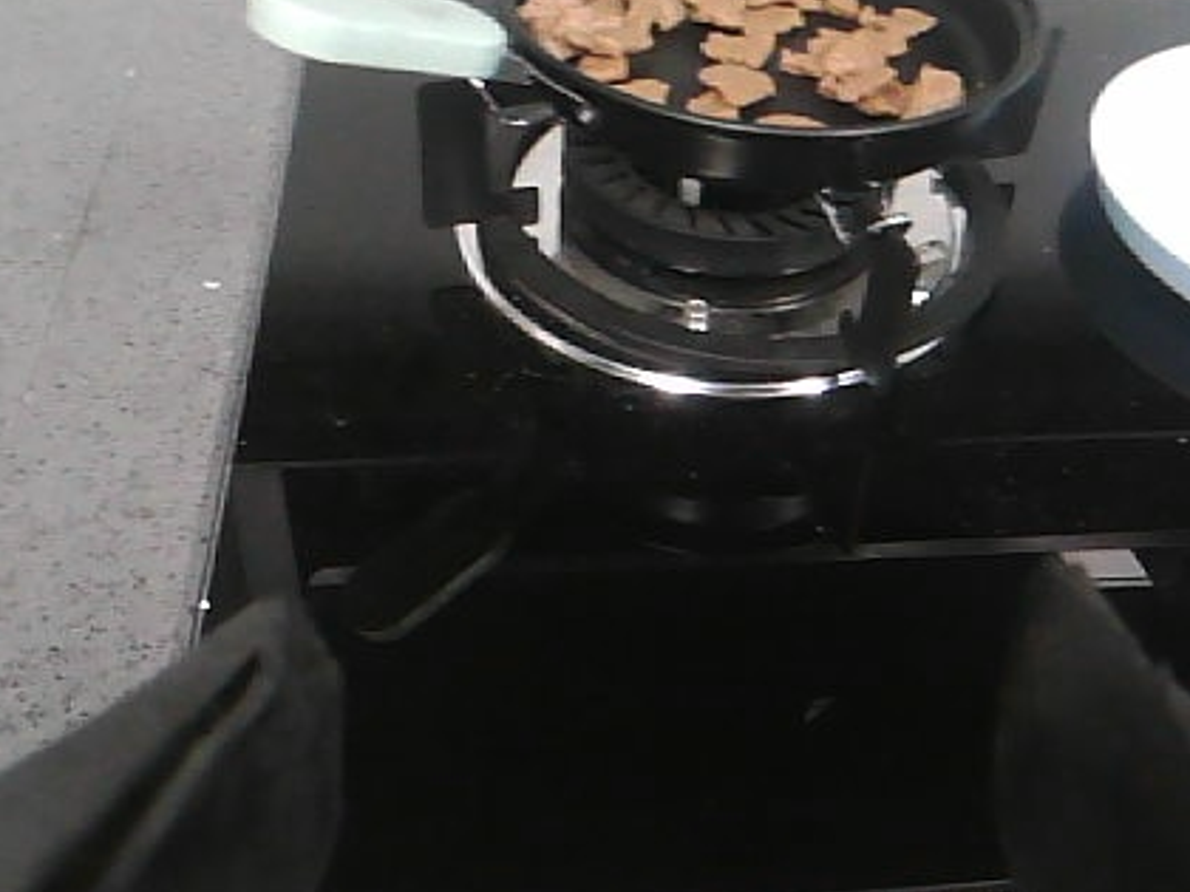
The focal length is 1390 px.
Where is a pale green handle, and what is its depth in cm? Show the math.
Position in the image: (344, 21)
Edge pixels: (251, 7), (506, 47)
Apparent size = sqrt((506 - 251)**2 + (47 - 7)**2) = 258 px
True size ~ 6.2 cm
Depth = focal length * true size / apparent size = 1390 * 6.2 / 258 = 33.4 cm
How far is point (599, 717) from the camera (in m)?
0.33
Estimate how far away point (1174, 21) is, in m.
0.61
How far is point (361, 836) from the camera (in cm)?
30.2
